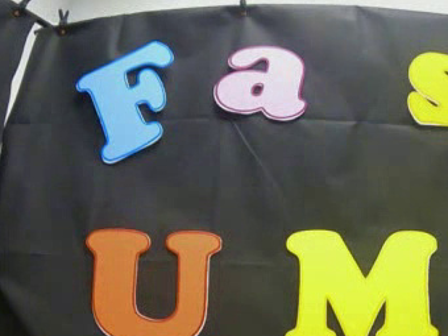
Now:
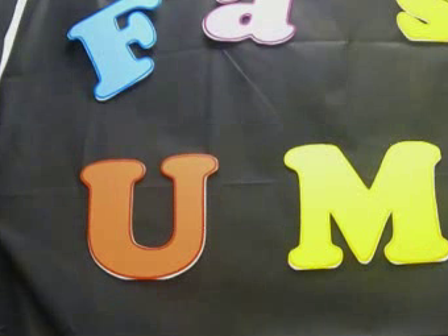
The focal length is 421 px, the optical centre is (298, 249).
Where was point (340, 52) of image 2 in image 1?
[349, 133]
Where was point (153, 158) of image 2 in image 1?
[158, 231]
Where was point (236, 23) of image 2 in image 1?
[248, 93]
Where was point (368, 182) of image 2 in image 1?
[365, 270]
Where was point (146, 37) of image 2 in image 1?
[156, 99]
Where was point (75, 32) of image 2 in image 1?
[84, 84]
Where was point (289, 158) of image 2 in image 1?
[291, 243]
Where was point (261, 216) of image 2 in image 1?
[261, 298]
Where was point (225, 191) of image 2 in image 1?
[227, 271]
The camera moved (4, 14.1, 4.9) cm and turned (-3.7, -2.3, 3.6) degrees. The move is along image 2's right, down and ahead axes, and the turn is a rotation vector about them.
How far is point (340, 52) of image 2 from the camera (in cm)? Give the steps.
Match in image 1: (349, 133)
Lens distortion: too large to triangulate
Depth by eye ≈ 87.7 cm
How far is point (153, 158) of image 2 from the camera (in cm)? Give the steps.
Match in image 1: (158, 231)
Lens distortion: too large to triangulate
Depth by eye ≈ 87.3 cm
